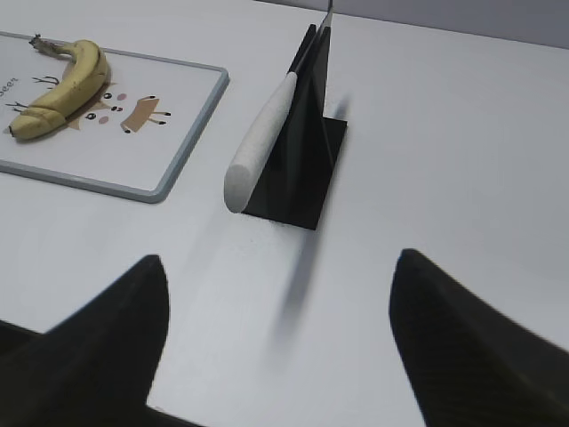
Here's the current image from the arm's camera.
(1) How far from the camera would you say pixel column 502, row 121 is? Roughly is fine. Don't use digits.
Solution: Twenty inches.
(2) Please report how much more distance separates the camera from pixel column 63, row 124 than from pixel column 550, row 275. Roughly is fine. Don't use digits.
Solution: Four inches.
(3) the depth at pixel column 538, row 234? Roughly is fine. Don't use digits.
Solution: Sixteen inches.
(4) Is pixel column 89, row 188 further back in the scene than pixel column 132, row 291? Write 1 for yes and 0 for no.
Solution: 1
